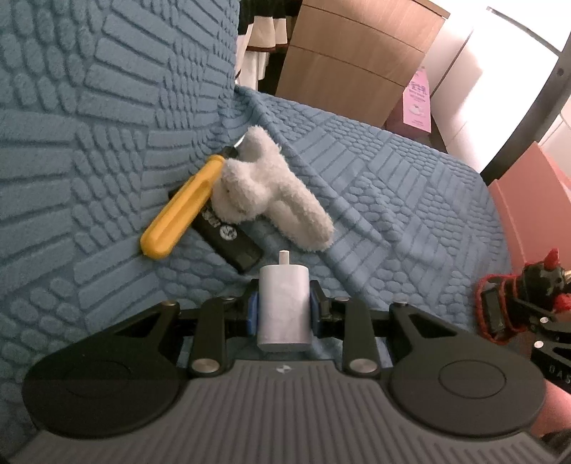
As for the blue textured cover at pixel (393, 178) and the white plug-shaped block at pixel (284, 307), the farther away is the blue textured cover.
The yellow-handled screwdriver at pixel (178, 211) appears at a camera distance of fifteen centimetres.
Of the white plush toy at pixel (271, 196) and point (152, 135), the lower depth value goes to point (152, 135).
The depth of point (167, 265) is sixteen centimetres.
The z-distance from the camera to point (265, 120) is twenty-five centimetres.
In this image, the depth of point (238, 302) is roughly eleven centimetres.
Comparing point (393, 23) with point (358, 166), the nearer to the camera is point (358, 166).
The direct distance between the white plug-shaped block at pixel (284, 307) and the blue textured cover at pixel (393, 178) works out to twenty centimetres.
